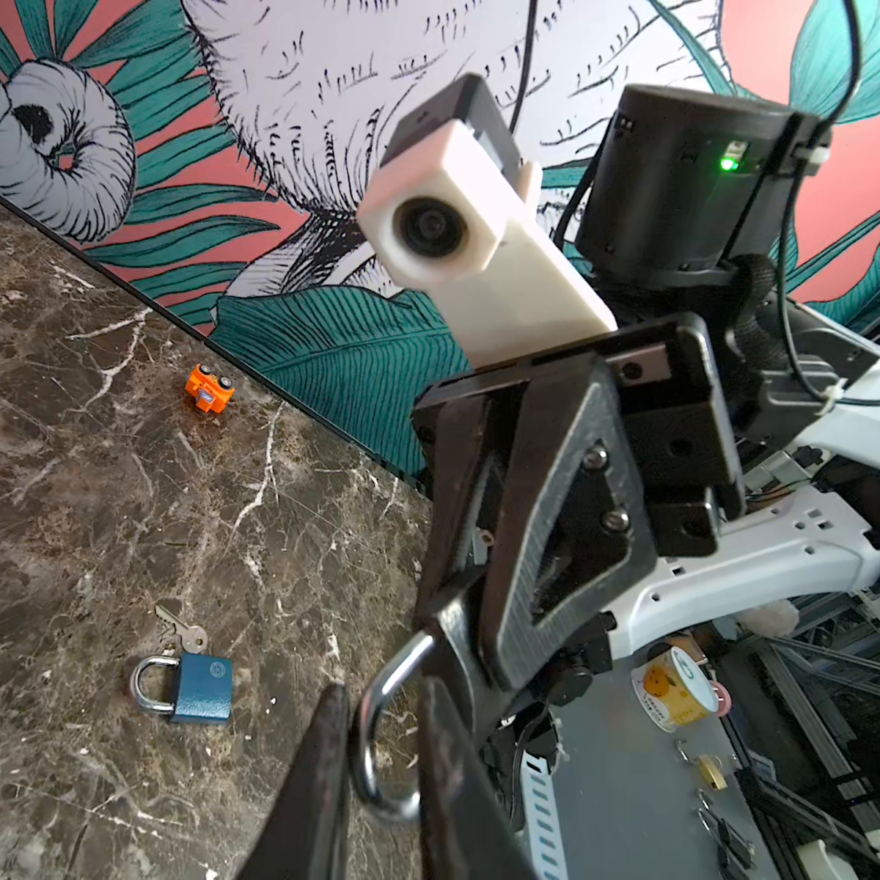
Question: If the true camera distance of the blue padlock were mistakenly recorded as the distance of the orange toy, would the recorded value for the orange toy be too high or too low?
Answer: too low

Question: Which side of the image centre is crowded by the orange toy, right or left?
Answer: left

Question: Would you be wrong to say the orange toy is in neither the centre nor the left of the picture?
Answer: yes

